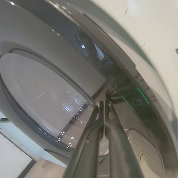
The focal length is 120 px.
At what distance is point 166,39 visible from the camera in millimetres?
70

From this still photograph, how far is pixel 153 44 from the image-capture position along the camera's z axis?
0.249ft

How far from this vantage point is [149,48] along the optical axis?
0.079 m

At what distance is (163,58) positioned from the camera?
0.077 metres

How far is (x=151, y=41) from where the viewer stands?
0.076 metres
